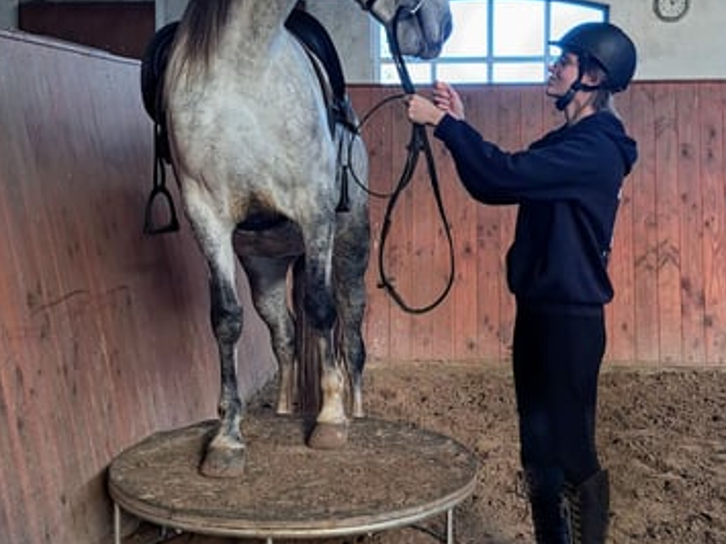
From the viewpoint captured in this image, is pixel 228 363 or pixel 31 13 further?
pixel 31 13

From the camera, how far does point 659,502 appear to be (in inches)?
116

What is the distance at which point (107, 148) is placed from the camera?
2.85 meters

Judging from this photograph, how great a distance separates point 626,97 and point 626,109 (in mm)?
65

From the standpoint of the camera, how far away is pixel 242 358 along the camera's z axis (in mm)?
4105

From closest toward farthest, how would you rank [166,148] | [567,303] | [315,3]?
[567,303] → [166,148] → [315,3]

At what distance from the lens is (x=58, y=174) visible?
2508mm

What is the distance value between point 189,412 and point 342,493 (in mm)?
1103

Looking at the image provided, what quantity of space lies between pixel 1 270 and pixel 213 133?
1.90 ft

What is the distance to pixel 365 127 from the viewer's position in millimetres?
4927

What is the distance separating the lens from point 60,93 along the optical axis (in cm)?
262

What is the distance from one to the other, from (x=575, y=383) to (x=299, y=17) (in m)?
1.25

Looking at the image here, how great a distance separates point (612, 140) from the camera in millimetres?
2062

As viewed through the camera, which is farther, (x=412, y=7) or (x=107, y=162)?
(x=107, y=162)

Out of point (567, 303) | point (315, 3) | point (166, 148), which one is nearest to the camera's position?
point (567, 303)

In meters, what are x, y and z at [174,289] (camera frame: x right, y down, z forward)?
(-0.64, 0.05, 3.17)

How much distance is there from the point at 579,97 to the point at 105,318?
57.3 inches

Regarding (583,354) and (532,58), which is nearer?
(583,354)

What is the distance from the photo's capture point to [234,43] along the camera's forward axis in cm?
217

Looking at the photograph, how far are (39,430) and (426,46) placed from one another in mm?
1306

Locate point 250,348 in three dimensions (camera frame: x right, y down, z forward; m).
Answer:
(-0.51, 0.34, 4.22)

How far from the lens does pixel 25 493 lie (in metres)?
2.15

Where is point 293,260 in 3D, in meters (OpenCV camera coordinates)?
(-0.21, -0.04, 2.81)
